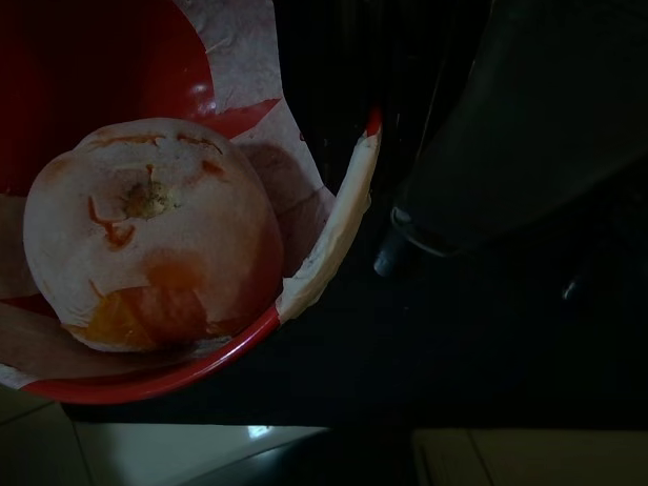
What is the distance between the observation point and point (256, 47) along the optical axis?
0.125m

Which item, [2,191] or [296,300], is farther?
[2,191]

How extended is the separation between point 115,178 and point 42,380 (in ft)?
0.144

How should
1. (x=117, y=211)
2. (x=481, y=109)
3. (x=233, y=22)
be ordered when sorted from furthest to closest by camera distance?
1. (x=233, y=22)
2. (x=117, y=211)
3. (x=481, y=109)

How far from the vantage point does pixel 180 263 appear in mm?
89

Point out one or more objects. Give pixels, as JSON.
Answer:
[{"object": "red bowl", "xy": [146, 378]}]

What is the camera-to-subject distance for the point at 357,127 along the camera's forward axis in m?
0.067

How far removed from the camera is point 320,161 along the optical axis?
78 millimetres

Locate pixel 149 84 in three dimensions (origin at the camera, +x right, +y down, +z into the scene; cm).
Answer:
(-5.7, -5.2, 13.9)

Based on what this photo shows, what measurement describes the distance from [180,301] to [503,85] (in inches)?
2.83

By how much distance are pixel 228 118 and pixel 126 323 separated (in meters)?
0.073

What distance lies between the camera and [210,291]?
9.0 cm

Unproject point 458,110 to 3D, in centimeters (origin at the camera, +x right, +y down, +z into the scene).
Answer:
(2.0, -1.9, 6.2)

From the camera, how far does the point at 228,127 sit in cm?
13.5

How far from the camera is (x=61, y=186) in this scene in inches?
3.76

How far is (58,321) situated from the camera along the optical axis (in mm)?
108

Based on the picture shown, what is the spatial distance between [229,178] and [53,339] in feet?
0.196

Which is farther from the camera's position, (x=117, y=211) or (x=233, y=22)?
(x=233, y=22)
